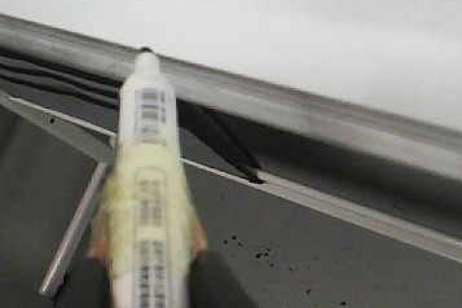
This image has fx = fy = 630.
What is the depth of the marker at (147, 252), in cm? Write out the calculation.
True size ≈ 2.0 cm
Opposite edges: (89, 252), (198, 252)
Apparent size = 198 − 89 = 109 px
Distance from the camera = focal length × true size ÷ apparent size = 630 × 2.0 ÷ 109 = 11.6 cm
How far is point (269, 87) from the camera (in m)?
0.263
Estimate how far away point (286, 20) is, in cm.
23.8
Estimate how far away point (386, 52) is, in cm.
22.0
